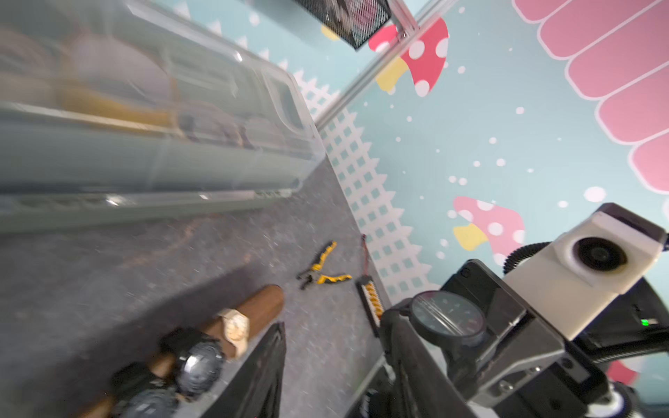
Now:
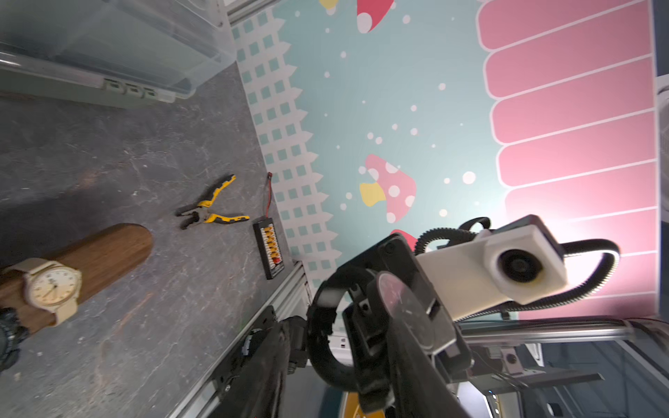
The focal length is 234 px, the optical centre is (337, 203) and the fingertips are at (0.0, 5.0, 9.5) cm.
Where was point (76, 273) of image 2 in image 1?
[246, 319]
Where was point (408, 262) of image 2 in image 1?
[487, 281]
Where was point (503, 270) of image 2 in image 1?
[583, 263]
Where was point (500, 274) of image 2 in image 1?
[582, 268]
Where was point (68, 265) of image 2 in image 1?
[242, 313]
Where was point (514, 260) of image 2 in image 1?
[592, 250]
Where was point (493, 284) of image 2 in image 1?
[581, 280]
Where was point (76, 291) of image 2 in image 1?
[246, 332]
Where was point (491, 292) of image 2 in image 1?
[589, 291]
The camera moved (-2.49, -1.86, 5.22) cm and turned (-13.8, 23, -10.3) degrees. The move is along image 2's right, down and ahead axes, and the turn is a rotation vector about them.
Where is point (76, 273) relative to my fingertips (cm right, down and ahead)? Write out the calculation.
In image 1: (246, 319)
Lens distortion: small
With the camera's turn undone = (246, 319) rotated by (13.8, -23, 10.3) degrees = (105, 248)
Disparity in x = 105 − 76 = 29 px
Pixels from centre = 105 − 337 = -232 px
Depth = (focal length × move right − pixels from centre × move ahead) ÷ disparity = (234 × (-2.49) − (-232) × 5.22) ÷ 29 = (-582.66 − (-1211.04)) ÷ 29 = 628.38 ÷ 29 = 21.7 cm
Right of the camera ≈ -24.3 cm
Down from the camera ≈ 6.2 cm
Offset = (right, down, depth) − fingertips = (-24.3, 6.2, 21.7) − (0.0, 5.0, 9.5) = (-24.3, 1.2, 12.2) cm
Would the fingertips close on that exact spot? no
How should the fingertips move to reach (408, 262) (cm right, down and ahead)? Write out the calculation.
In image 1: (487, 281)
Lens distortion: small
With the camera's turn undone = (487, 281) rotated by (13.8, -23, 10.3) degrees = (365, 228)
Disparity in x = 365 − 408 = -43 px
Pixels from centre = 365 − 337 = 28 px
Depth = (focal length × move right − pixels from centre × move ahead) ÷ disparity = (234 × (-2.49) − 28 × 5.22) ÷ (-43) = (-582.66 − 146.16) ÷ (-43) = -728.82 ÷ (-43) = 16.9 cm
Right of the camera ≈ 5.1 cm
Down from the camera ≈ 4.0 cm
Offset = (right, down, depth) − fingertips = (5.1, 4.0, 16.9) − (0.0, 5.0, 9.5) = (5.1, -1.0, 7.4) cm
Would the fingertips close on that exact spot? no
